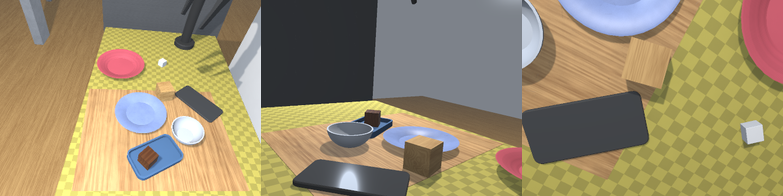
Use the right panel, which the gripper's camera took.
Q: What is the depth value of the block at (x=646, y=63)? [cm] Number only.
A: 30.6
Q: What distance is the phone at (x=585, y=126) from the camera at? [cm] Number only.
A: 35.9
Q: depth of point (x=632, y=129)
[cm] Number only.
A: 36.1
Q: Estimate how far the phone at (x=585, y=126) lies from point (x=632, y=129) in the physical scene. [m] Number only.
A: 0.061
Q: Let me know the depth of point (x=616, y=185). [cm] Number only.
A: 38.7
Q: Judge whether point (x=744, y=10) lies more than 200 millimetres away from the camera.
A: Yep
